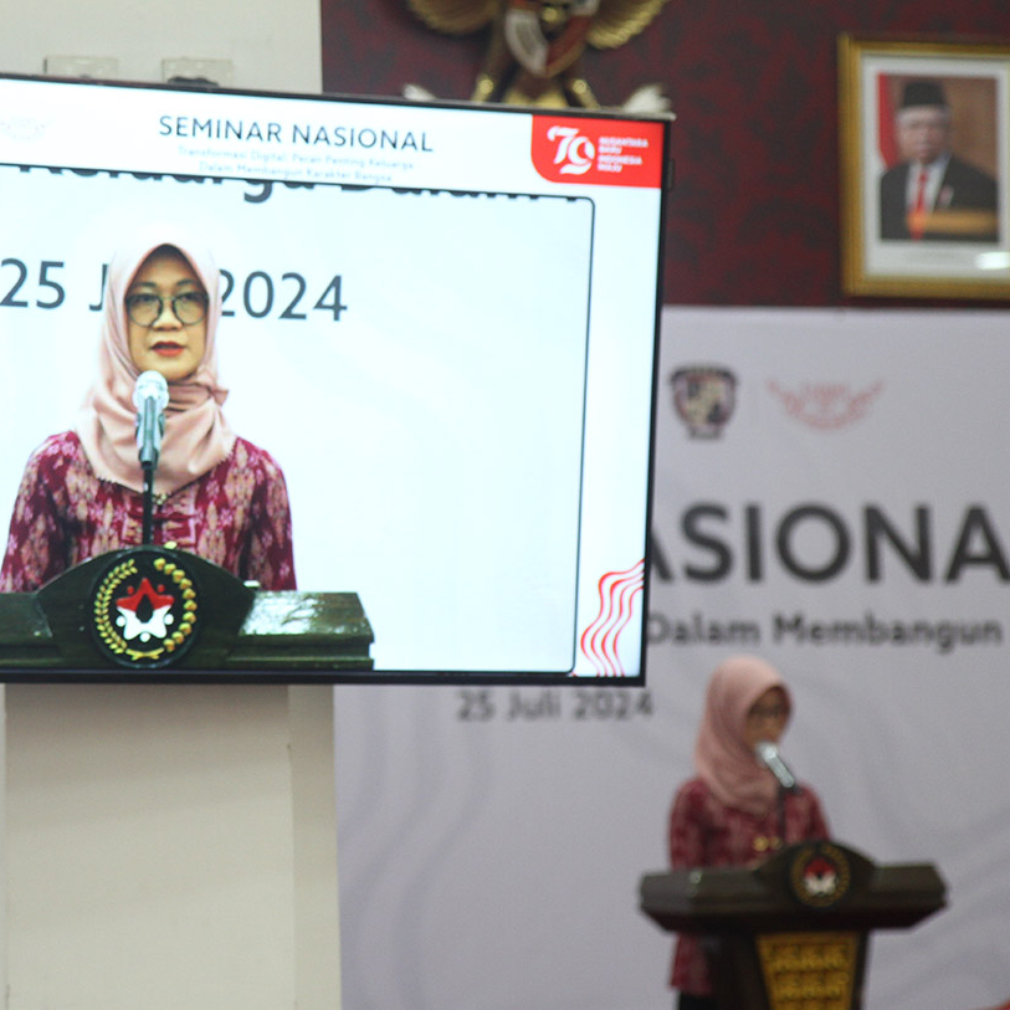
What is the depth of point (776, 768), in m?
6.012
